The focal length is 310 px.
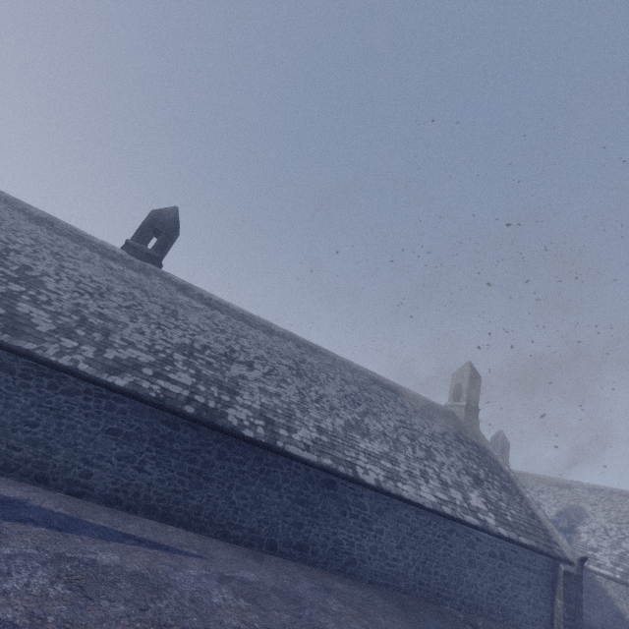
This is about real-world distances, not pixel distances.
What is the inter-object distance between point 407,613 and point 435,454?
24.3 ft

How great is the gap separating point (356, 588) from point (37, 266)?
15.8m

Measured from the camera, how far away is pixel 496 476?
17000 mm

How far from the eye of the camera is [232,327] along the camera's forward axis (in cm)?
1606

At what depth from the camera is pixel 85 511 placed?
25.3 feet

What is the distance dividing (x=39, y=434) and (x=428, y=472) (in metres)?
14.0

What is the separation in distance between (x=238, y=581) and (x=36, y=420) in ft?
22.0

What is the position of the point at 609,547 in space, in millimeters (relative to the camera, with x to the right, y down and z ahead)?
(19309, 15261, 20562)

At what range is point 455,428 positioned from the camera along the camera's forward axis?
19.5 metres

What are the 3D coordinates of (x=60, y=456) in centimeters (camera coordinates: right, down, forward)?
(-682, 381, 844)

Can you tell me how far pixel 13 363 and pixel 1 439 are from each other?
1.97 meters

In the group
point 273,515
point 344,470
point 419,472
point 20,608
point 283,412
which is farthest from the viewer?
point 419,472

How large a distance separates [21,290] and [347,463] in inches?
500

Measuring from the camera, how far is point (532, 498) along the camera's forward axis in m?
16.4

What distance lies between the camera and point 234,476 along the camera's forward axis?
9891 mm

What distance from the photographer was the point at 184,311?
15.0m

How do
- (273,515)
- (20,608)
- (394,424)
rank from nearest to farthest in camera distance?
1. (20,608)
2. (273,515)
3. (394,424)

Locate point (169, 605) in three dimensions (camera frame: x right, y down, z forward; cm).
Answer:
(-245, 492, 530)

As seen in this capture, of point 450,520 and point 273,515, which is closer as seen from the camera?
point 273,515

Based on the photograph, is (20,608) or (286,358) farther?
(286,358)

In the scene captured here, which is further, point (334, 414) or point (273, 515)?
point (334, 414)

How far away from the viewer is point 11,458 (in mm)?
8062

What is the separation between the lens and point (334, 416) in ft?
45.1
